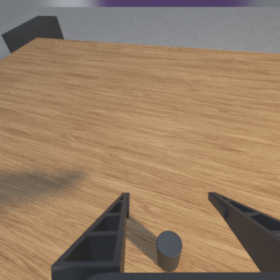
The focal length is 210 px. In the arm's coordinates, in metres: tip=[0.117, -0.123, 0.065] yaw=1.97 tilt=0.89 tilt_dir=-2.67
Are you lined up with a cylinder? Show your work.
Cylinder: pixel (169, 250)
Where the gripper would land, going straight down: (166, 239)
Offset right in the picture ≈ 0.001 m
Offset up in the picture ≈ -0.012 m
Picture right, in the arm's axes = (cos(yaw), sin(yaw)) = (cos(1.97), sin(1.97)) = (-0.389, 0.921)
Picture up, in the arm's axes = (-sin(yaw), cos(yaw)) = (-0.921, -0.389)
Move = offset right × picture right + offset up × picture up = 0.001 × (-0.389, 0.921) + (-0.012) × (-0.921, -0.389) = (0.011, 0.006) m
Target = tip + move = (0.117, -0.123) + (0.011, 0.006) = (0.128, -0.117) m
Length of the move = √(0.011² + 0.006²) = 0.013 m
Lined up (within 0.02 m)? 0.013 < 0.02, so yes
